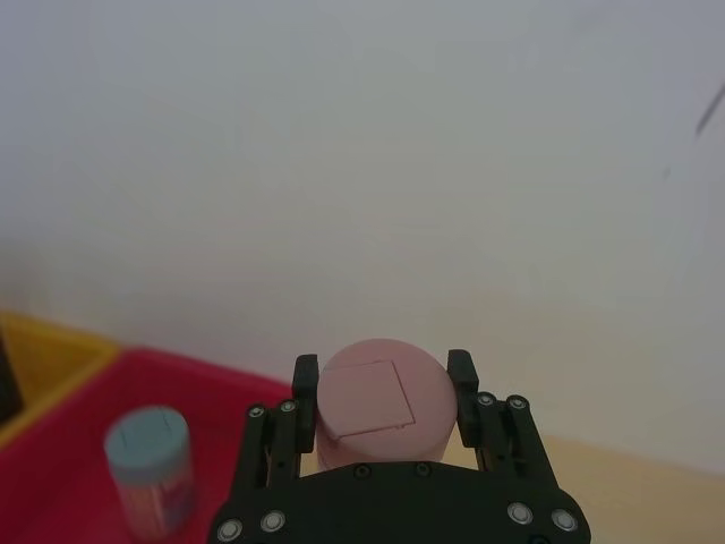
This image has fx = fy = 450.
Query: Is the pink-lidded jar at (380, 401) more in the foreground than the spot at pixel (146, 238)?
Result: Yes
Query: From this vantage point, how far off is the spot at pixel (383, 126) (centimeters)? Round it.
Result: 27
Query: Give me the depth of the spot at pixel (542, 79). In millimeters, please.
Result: 233
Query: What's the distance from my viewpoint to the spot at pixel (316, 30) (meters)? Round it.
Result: 0.25
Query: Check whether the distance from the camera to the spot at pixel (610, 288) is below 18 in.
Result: Yes
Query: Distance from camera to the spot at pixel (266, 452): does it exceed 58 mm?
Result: Yes
